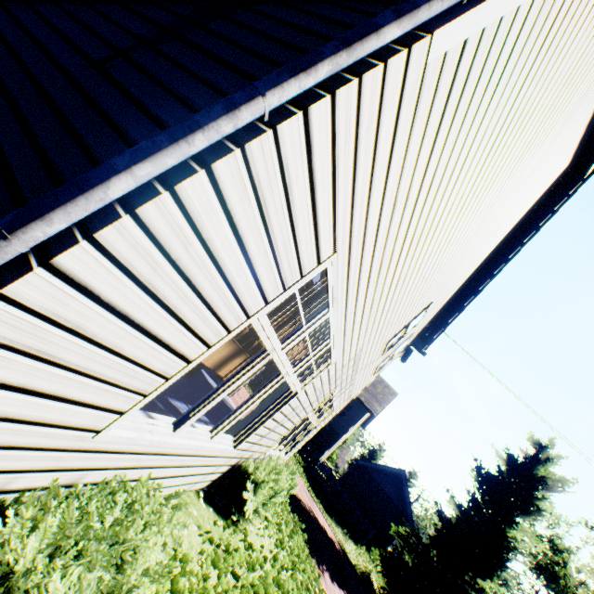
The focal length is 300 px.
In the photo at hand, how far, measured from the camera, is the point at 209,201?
1.28 m

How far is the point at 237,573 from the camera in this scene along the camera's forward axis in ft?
12.2

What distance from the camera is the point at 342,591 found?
10.7 metres

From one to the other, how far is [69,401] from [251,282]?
114cm

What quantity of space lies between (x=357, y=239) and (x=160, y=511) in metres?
2.73

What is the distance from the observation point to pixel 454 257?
219 inches

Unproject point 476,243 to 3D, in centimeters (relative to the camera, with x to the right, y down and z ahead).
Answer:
(370, -110, 612)

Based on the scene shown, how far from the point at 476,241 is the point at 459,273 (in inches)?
59.3

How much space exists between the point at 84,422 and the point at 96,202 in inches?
53.7

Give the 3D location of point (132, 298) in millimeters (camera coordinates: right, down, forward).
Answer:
(-750, 6, 1352)

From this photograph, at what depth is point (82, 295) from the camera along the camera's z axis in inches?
46.6

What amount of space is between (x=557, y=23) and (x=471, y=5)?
1.35 metres

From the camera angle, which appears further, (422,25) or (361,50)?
(422,25)

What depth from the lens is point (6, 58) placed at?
1.98 metres

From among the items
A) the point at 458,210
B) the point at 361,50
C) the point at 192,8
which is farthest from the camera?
the point at 458,210

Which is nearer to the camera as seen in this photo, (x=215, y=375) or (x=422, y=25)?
(x=422, y=25)

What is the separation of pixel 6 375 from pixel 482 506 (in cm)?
2581

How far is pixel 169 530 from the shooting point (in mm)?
2525

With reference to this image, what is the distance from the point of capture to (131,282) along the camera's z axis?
4.24 feet

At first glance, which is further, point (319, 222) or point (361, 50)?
point (319, 222)

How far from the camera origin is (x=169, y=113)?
1399 millimetres

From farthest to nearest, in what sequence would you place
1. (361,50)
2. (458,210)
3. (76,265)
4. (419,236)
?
(458,210), (419,236), (361,50), (76,265)

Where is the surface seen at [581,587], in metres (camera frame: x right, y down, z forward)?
(30.86, 31.46, 32.22)
